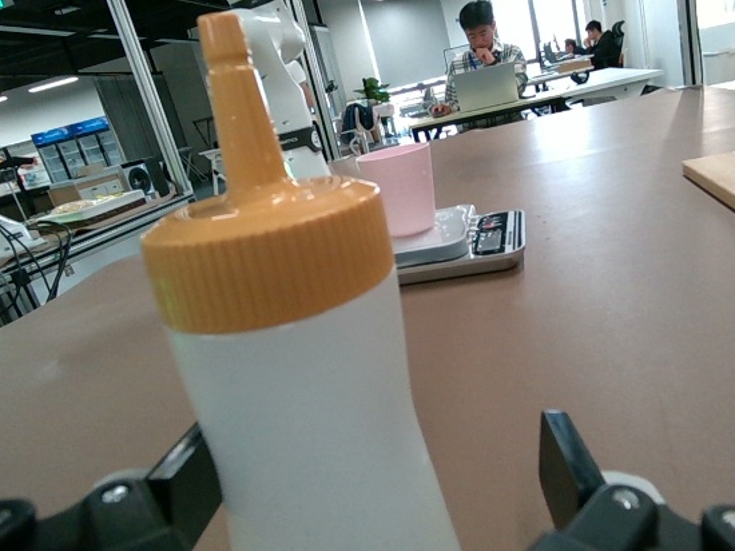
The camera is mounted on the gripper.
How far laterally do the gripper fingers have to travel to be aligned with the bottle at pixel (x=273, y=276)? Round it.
Left by 2 cm

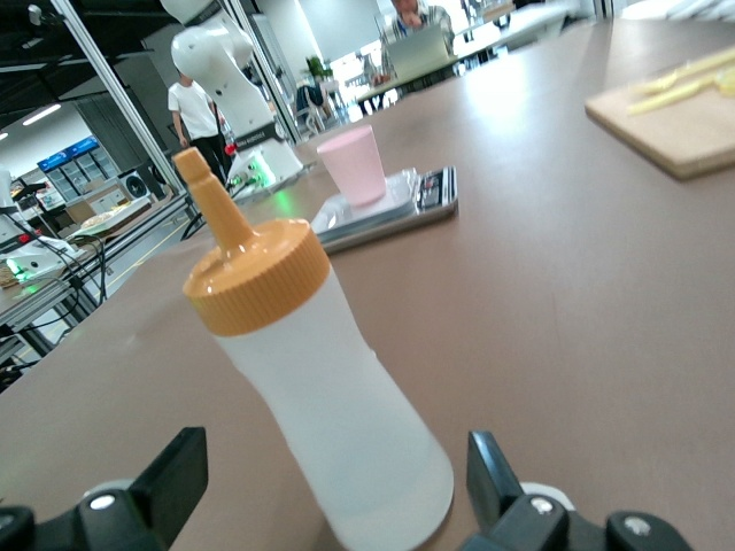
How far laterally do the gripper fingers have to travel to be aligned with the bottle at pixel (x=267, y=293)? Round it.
Left by 2 cm

